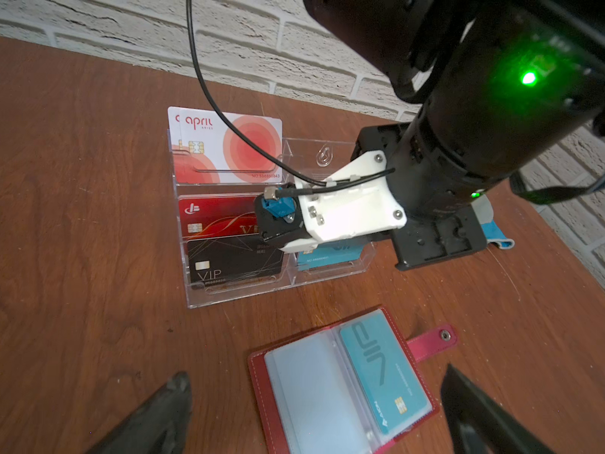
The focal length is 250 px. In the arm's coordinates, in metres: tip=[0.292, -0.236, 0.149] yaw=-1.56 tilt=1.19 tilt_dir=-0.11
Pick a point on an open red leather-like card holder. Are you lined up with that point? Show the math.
Open red leather-like card holder: pixel (256, 373)
Spot straight below the gripper: (261, 426)
Offset right in the image ≈ -0.009 m
Offset up in the image ≈ 0.033 m
Image right, in the arm's axes = (cos(yaw), sin(yaw)) = (cos(-1.56), sin(-1.56)) = (0.011, -1.000)
Image up, in the arm's axes = (-sin(yaw), cos(yaw)) = (1.000, 0.011)
Move = offset right · image right + offset up · image up = -0.009 · (0.011, -1.000) + 0.033 · (1.000, 0.011) = (0.033, 0.009) m
Target = tip + move = (0.292, -0.236) + (0.033, 0.009) = (0.325, -0.227) m
Distance to move = √(0.033² + 0.009²) = 0.034 m
Lined up (within 0.02 m)? 0.034 ≥ 0.02, so no
